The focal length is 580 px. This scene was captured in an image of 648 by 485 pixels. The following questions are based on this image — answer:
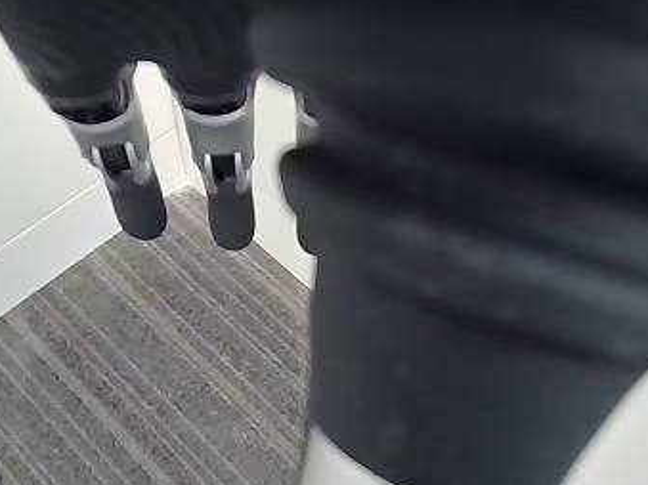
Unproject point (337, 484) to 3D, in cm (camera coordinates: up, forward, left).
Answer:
(-3.0, 6.9, -0.2)

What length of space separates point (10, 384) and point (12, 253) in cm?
14.2

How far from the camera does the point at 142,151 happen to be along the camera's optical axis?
0.158 metres

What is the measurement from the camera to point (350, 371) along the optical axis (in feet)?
0.207

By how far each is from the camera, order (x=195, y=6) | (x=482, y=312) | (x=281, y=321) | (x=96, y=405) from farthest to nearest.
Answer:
(x=281, y=321) > (x=96, y=405) > (x=195, y=6) > (x=482, y=312)

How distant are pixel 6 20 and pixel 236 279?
25.41 inches

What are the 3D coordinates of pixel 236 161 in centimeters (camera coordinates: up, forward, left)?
(2.4, 17.7, 2.6)

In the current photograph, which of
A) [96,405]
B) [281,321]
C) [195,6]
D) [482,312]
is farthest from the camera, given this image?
[281,321]

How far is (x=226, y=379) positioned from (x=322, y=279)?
62.9 cm

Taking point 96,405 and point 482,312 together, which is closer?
point 482,312

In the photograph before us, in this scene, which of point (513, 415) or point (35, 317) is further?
point (35, 317)

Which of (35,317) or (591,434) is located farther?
(35,317)

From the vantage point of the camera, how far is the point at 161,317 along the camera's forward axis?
2.264 ft

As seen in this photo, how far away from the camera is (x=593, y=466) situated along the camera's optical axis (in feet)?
1.715

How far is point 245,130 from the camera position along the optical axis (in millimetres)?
162

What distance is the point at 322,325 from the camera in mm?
66

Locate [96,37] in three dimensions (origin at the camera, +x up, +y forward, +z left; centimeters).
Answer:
(3.3, 9.7, 3.7)

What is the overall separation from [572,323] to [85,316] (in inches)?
27.53

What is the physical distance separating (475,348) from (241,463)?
613mm

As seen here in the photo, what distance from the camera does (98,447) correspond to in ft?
1.924

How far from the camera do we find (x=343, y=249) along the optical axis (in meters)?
0.058

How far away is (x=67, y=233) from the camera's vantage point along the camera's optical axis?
2.195 feet
